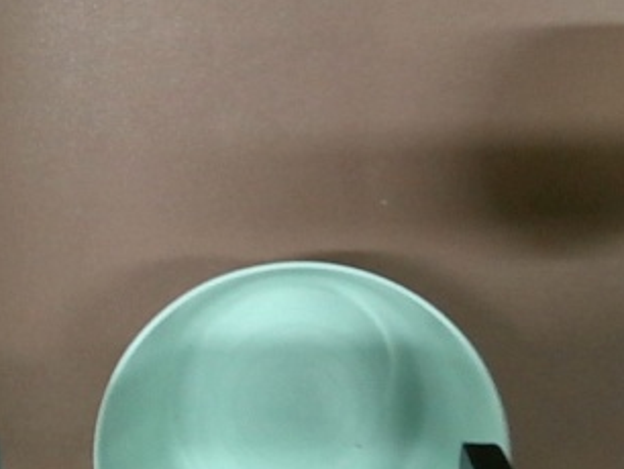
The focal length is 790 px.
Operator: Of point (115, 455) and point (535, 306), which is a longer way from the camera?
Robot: Point (535, 306).
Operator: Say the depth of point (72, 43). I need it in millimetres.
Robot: 251 mm.
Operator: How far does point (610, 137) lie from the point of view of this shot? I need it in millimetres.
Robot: 263 mm.
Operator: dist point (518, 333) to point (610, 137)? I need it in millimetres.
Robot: 72 mm.
